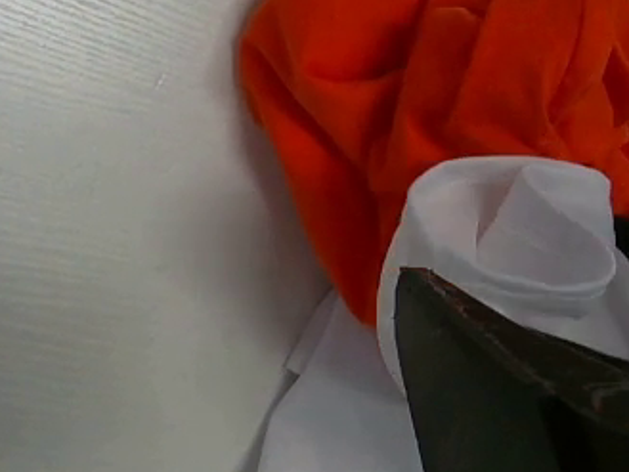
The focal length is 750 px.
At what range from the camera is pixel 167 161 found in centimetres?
32.1

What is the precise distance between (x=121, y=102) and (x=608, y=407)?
0.258 metres

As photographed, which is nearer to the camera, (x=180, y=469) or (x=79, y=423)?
(x=79, y=423)

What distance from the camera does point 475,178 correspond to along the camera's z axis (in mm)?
278

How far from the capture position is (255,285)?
35.8 centimetres

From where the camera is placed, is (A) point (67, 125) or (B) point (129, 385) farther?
(B) point (129, 385)

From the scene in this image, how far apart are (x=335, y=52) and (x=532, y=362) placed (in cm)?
22.6

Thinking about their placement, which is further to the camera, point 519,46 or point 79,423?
point 79,423

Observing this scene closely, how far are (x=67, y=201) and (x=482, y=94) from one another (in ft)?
0.549

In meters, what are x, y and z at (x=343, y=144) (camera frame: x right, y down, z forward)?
(0.011, -0.038, 0.311)

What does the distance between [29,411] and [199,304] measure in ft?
0.287

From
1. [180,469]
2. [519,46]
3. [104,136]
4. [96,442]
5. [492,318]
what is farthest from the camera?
[180,469]

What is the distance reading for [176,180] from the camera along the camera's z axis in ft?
1.067

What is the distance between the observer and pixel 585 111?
306mm

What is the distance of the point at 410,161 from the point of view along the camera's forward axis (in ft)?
0.960

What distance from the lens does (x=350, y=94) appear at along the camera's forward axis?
0.990 ft

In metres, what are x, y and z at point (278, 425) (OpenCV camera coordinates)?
(-0.019, 0.092, 0.373)

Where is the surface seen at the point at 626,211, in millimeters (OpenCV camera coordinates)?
(132, -11, 341)

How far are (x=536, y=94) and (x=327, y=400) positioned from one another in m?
0.174

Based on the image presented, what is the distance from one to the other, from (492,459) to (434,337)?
1.07 inches

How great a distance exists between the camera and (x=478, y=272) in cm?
25.9

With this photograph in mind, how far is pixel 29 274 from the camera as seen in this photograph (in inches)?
11.66

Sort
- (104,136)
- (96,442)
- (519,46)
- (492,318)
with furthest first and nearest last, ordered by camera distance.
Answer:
1. (96,442)
2. (104,136)
3. (519,46)
4. (492,318)
